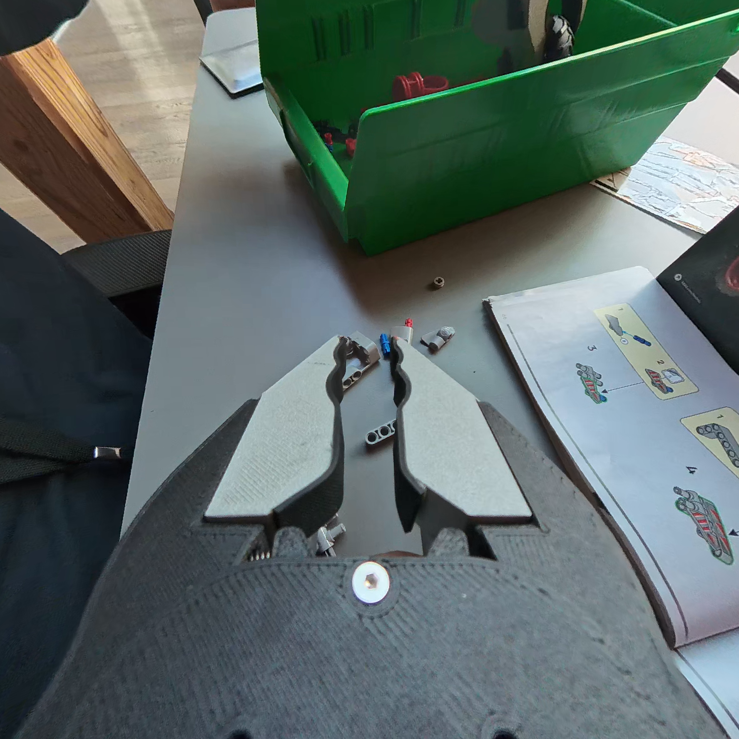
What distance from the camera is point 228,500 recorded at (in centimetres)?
6.6

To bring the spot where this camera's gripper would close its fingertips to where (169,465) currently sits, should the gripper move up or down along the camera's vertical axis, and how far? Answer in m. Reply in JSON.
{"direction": "down", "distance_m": 0.069}

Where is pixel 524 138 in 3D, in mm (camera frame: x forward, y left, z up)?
(197, -98, 147)

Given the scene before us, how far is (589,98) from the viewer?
189 mm

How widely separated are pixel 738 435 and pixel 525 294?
136 mm

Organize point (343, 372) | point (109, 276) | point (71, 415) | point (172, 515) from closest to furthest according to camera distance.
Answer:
point (172, 515) < point (343, 372) < point (71, 415) < point (109, 276)

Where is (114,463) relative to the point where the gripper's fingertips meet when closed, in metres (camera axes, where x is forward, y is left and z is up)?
(0.059, 0.174, -0.079)

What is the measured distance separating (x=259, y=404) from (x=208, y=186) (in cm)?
29.1

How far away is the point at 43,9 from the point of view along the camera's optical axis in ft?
0.671

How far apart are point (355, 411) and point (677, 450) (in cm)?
17.3

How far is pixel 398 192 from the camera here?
0.640 feet

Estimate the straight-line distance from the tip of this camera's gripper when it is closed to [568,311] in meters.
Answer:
0.151

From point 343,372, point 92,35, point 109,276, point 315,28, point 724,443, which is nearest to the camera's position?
point 343,372

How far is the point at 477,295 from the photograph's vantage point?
0.225 m

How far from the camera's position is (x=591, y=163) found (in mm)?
248

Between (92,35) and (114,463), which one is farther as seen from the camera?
(92,35)

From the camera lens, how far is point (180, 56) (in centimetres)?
217.0

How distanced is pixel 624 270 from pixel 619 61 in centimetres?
12.4

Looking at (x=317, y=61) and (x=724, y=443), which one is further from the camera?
(x=317, y=61)

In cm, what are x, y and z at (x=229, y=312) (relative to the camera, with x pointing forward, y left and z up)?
(22.6, 10.2, 4.2)

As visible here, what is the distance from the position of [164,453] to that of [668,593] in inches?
10.03

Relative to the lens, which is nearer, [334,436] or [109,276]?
[334,436]

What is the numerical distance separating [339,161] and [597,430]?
30.3 cm

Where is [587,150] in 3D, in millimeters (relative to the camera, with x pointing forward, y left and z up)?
(232, -163, 164)

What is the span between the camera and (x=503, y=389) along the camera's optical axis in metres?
0.193

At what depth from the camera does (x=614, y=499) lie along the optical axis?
0.492 feet

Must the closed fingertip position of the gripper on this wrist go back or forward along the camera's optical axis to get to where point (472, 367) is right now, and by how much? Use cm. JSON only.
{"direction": "forward", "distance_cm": 4.8}
